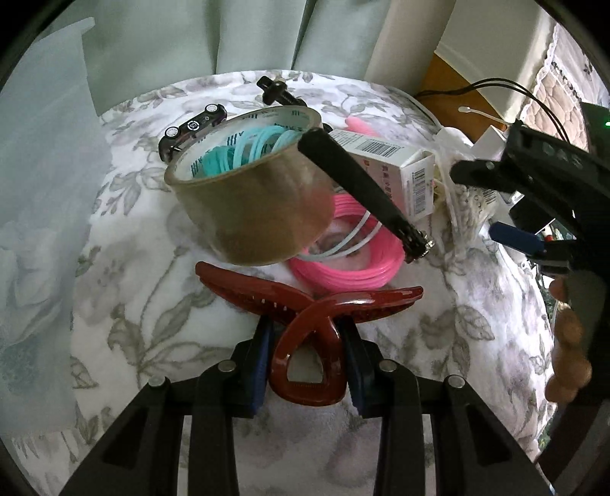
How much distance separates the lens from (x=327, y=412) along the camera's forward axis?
0.123m

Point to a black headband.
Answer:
(362,191)

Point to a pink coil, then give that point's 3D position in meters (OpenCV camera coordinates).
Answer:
(355, 260), at (0.033, -0.001, 0.154)

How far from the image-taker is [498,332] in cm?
15.8

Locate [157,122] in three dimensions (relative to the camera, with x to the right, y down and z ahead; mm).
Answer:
(-188, -178, 217)

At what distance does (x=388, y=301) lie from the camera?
0.115 metres

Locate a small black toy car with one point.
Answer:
[195, 130]

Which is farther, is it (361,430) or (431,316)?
(431,316)

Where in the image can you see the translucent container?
(46, 115)

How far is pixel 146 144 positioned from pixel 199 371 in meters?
0.245

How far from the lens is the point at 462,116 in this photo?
22.6 centimetres

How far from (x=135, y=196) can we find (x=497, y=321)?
36.0 cm

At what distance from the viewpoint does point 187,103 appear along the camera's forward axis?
0.772 feet

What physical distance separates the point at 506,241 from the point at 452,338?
10.5 cm

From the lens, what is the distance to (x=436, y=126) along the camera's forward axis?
0.278 metres

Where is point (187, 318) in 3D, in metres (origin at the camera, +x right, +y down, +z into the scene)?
(-0.077, 0.037, 0.138)

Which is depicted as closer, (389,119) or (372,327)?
(372,327)

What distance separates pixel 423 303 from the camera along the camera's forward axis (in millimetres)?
162

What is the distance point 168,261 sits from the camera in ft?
0.501

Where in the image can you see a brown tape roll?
(252, 214)

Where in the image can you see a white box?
(397, 168)

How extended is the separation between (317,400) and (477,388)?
149mm

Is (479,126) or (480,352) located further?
(479,126)
